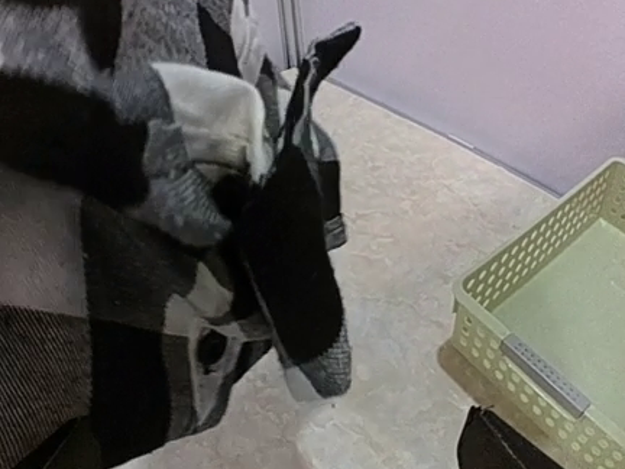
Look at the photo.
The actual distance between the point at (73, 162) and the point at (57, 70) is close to 1.4 centimetres.
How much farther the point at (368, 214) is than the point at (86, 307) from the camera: 48.7 centimetres.
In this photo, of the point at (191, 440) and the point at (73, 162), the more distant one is the point at (191, 440).
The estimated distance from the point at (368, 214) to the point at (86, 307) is 49.9 centimetres.
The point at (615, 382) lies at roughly 37.3 centimetres from the camera.
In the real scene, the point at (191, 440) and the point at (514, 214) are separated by 42.0 centimetres, point to point.
